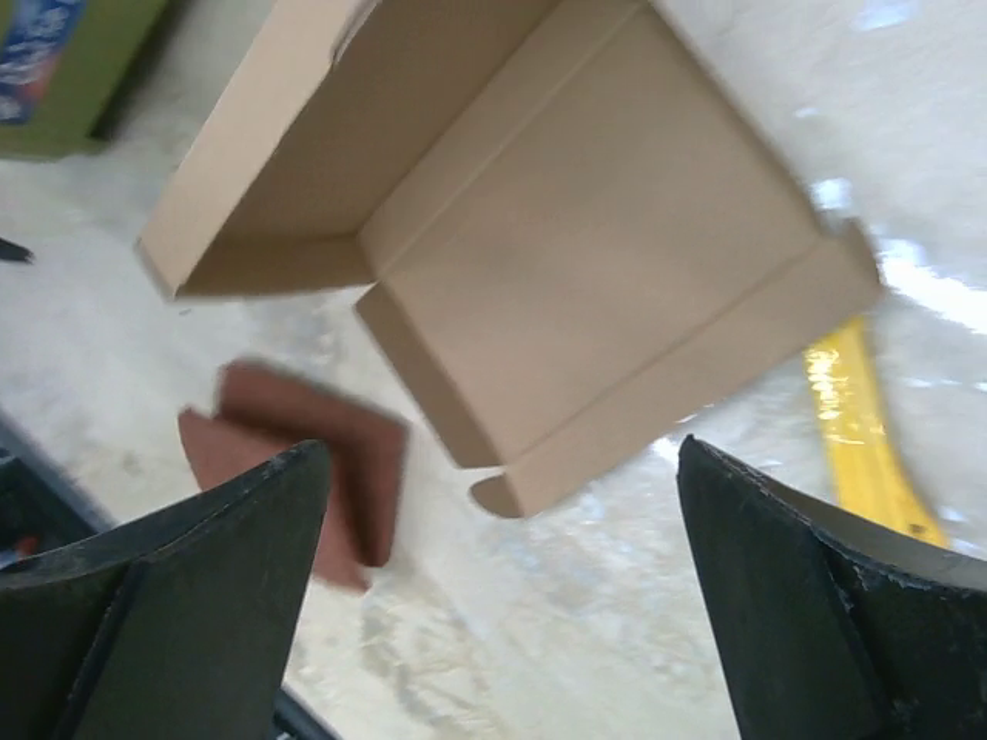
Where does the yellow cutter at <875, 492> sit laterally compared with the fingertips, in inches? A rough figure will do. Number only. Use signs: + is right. 6
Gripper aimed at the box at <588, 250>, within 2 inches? No
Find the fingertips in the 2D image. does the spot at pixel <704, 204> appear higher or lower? Higher
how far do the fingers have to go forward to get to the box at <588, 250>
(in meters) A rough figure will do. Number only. 0.15
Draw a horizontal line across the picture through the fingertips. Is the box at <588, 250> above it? Yes
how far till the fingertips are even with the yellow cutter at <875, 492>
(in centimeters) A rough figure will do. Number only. 4
